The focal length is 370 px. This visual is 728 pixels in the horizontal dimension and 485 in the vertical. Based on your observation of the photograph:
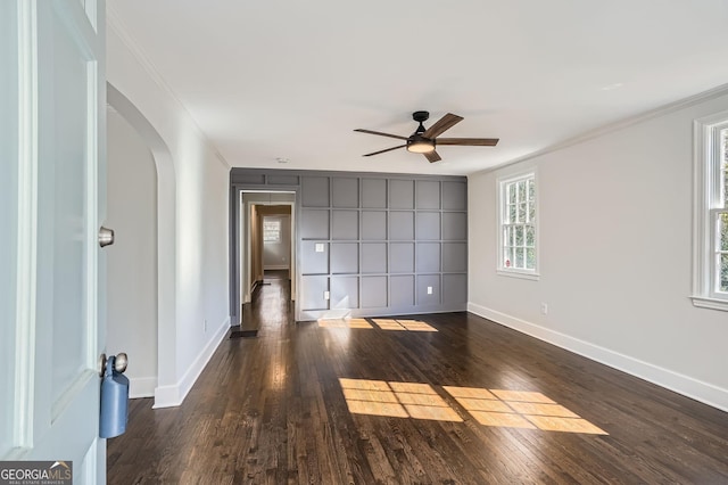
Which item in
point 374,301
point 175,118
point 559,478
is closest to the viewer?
point 559,478

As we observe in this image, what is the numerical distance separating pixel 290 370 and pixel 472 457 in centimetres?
195

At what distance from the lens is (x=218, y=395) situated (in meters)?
3.00

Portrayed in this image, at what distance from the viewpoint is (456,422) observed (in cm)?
254

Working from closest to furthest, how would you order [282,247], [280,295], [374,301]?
[374,301], [280,295], [282,247]

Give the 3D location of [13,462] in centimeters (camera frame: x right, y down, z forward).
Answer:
(-50, 31, 53)

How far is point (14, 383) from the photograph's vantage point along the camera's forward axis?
527 millimetres

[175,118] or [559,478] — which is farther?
[175,118]

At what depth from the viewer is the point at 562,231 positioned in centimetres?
427

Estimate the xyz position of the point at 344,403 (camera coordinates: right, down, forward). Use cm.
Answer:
(-15, 125, 285)

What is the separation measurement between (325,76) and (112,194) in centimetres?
192

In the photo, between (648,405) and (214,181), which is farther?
(214,181)

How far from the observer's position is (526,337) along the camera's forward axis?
15.4ft

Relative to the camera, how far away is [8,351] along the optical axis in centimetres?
52

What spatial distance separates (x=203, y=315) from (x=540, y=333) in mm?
3951

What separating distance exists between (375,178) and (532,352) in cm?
342

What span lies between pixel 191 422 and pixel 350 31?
269cm

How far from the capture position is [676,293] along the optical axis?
3.07 metres

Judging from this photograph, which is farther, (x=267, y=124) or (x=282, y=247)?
(x=282, y=247)

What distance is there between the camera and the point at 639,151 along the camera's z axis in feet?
11.0

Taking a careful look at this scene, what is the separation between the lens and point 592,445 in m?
2.25

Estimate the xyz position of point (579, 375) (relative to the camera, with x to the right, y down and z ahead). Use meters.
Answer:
(2.00, 1.23, 3.41)

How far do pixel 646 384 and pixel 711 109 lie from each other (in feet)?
7.48
